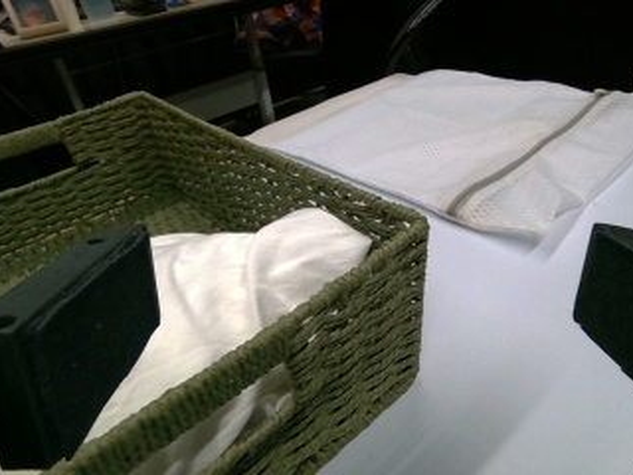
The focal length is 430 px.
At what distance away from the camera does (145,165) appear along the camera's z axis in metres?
0.478

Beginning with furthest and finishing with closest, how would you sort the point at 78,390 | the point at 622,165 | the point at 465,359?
the point at 622,165, the point at 465,359, the point at 78,390

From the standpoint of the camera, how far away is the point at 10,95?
1509mm

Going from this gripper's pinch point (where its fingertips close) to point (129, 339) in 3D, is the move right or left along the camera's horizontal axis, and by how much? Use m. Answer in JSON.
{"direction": "left", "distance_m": 0.051}

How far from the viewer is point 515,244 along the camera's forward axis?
360 mm

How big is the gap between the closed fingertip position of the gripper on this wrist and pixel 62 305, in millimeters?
70

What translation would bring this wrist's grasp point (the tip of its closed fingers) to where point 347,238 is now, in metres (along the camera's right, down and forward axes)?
(0.002, -0.002, 0.123)

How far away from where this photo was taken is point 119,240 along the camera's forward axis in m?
0.086

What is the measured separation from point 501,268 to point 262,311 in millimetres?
218

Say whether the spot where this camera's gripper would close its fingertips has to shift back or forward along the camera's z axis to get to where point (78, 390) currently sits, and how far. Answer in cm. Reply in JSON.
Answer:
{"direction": "back", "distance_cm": 4.1}

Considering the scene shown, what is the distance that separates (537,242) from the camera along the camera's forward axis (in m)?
0.357

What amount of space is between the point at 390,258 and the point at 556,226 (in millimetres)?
252

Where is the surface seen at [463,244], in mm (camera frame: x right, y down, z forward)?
(129, 6, 369)

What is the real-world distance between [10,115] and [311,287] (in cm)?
177.4

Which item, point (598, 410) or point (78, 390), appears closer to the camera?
point (78, 390)

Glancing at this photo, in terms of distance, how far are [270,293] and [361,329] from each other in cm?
4.9

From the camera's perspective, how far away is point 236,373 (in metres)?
0.161

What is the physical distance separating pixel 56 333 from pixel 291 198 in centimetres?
23.5

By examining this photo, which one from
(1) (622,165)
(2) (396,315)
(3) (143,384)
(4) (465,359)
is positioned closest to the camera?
(3) (143,384)

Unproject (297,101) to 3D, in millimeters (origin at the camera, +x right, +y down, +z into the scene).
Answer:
(-88, -647, 2055)

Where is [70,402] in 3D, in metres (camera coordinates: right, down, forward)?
(-0.038, 0.026, 0.068)

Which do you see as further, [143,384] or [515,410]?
[515,410]

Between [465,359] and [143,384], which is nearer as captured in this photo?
[143,384]

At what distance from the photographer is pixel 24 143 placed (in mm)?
409

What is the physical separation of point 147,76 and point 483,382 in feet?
5.944

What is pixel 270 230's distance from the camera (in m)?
0.237

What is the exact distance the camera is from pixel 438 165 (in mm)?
483
